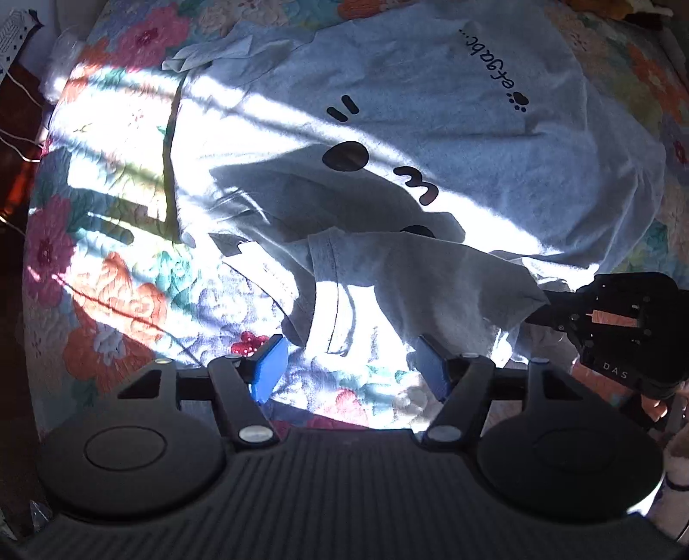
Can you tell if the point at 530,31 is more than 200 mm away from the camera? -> yes
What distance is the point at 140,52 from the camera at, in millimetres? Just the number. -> 372
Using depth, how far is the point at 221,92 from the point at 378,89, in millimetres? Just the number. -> 210
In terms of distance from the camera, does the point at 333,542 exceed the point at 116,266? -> no
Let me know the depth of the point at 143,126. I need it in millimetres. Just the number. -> 356
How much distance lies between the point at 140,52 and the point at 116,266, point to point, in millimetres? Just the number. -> 374
